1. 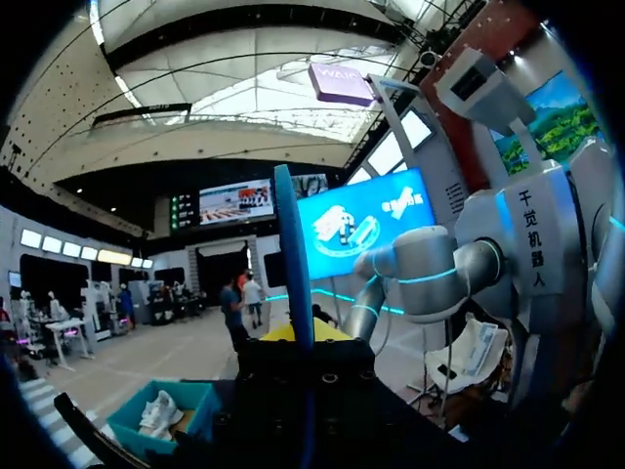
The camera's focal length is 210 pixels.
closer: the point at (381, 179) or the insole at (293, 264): The insole at (293, 264)
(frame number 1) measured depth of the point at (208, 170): 5.66 m
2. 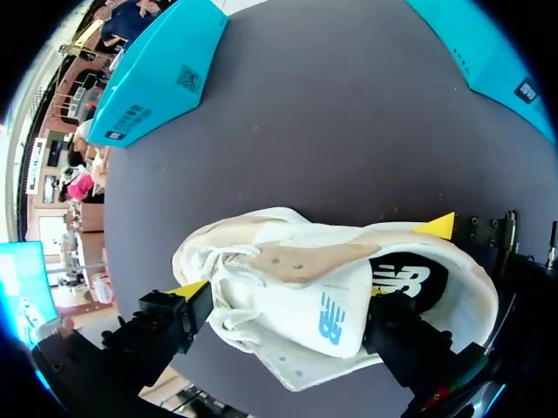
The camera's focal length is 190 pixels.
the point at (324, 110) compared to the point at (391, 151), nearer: The point at (391, 151)
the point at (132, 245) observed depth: 0.34 m
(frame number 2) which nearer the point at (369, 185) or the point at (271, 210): The point at (369, 185)
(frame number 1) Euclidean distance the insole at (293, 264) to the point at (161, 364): 3.98 m
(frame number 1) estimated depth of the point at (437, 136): 2.09 m
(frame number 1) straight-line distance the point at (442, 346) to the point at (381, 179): 1.68 m
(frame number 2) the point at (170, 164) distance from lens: 0.27 m
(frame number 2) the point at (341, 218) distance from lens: 0.17 m
